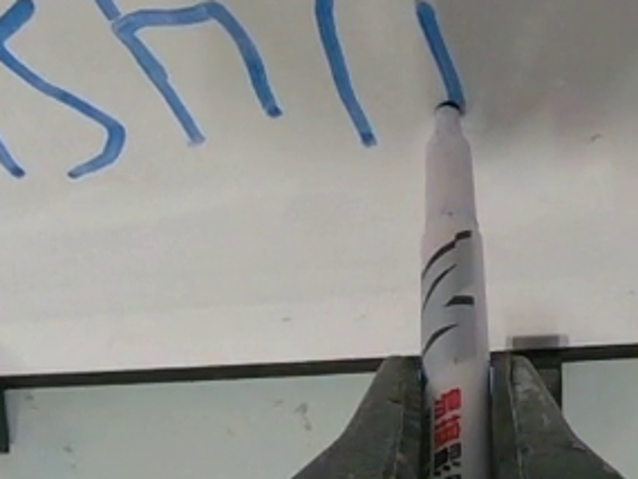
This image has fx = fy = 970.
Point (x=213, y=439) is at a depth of 27.4cm.
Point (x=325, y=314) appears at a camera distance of 22.7cm.
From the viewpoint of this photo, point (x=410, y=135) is 18.0cm away.
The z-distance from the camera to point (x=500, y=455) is 9.7cm.
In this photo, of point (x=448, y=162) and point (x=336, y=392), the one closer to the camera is point (x=448, y=162).
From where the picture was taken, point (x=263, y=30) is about 16.4cm away.
